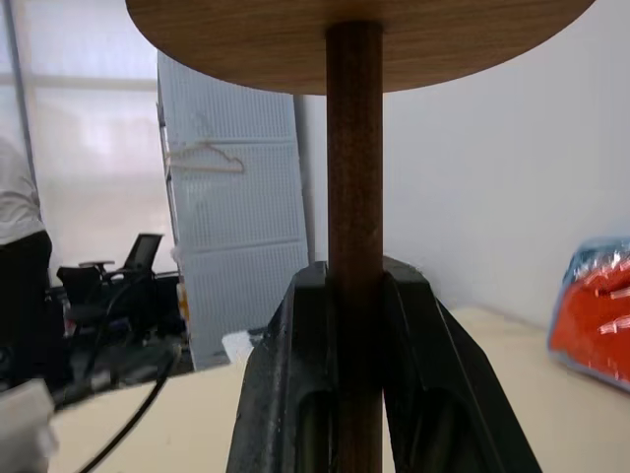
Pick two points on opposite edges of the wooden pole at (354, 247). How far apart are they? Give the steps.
Actual size ≈ 1.1 cm
Edge pixels: (328, 248), (381, 247)
Size in pixels = √((381 - 328)² + (248 - 247)²) = 53 px
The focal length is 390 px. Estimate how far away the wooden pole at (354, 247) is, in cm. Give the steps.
Distance = focal length · actual size / size in pixels = 390 · 1.1 / 53 = 8.1 cm
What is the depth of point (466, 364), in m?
0.063
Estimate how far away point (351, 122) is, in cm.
8.3
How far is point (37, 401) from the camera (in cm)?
15.4
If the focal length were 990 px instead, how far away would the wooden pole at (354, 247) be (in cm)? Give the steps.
Distance = focal length · actual size / size in pixels = 990 · 1.1 / 53 = 20.5 cm
